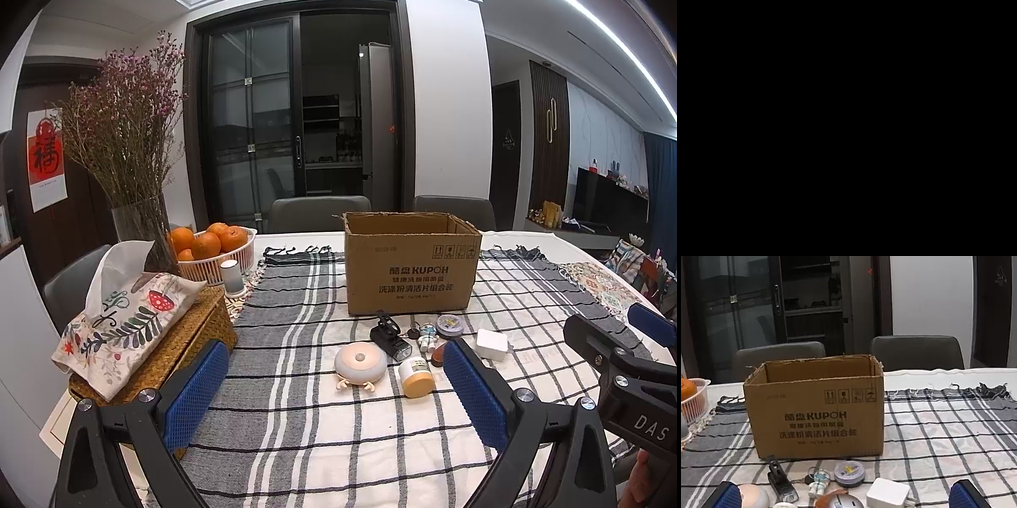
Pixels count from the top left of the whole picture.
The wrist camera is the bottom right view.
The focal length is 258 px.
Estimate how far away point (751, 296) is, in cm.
160.7
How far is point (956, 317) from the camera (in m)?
1.569
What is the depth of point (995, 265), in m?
2.580
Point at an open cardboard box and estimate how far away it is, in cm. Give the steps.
Location: (817, 410)
Edge pixels: (748, 414), (883, 403)
Size in pixels = sqrt((883 - 748)^2 + (414 - 403)^2) = 135 px
Real size: about 22.8 cm
Distance = focal length * real size / size in pixels = 258 * 22.8 / 135 = 43.6 cm
